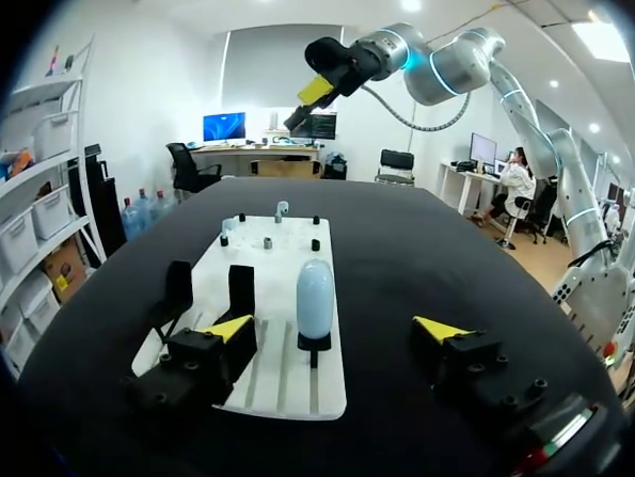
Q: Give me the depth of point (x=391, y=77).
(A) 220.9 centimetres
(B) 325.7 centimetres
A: A
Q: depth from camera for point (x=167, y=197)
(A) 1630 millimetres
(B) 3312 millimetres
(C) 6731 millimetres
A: A
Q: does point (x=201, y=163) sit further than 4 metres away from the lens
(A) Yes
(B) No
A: B
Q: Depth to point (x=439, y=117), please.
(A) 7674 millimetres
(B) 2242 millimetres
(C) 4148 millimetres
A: B
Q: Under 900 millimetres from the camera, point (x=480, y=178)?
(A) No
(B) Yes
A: A
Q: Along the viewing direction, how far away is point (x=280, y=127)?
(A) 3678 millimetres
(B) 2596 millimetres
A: B
